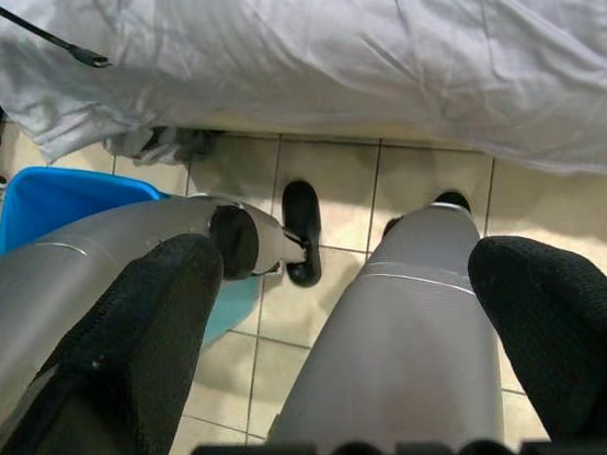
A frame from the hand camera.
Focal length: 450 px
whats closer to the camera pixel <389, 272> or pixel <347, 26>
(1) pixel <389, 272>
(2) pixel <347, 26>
(1) pixel <389, 272>

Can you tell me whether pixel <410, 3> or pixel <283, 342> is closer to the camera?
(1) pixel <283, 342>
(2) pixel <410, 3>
(2) pixel <410, 3>

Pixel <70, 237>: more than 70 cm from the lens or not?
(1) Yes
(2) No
(2) No

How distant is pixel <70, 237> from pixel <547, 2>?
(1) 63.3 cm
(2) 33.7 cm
(2) 33.7 cm

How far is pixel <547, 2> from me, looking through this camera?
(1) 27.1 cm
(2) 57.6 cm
(1) 27.1 cm

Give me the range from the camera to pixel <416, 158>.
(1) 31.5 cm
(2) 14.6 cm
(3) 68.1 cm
(3) 68.1 cm

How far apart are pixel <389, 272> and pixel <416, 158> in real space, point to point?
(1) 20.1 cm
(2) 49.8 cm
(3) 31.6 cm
(2) 49.8 cm

